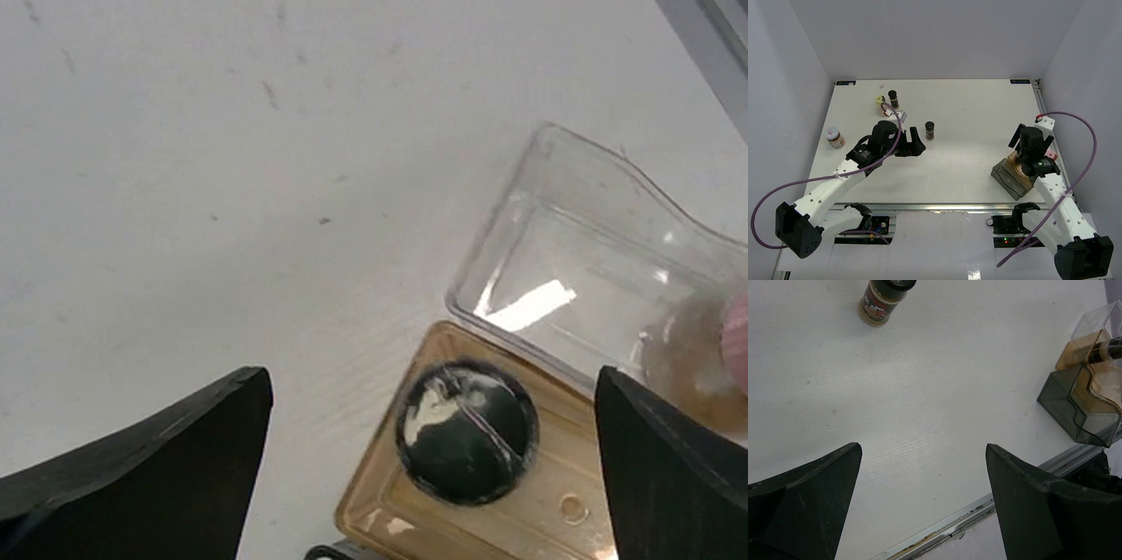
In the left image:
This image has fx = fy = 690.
Query: Tell me whether the amber tray at (598, 556) is left or right of the end effector.
Result: Right.
Query: What distance is the black-capped jar at (470, 432) from the robot's fingertips, in cm?
Result: Approximately 4.5 cm.
Query: What's the range from the camera to the amber tray at (598, 556), in cm?
Result: Approximately 28.6 cm.
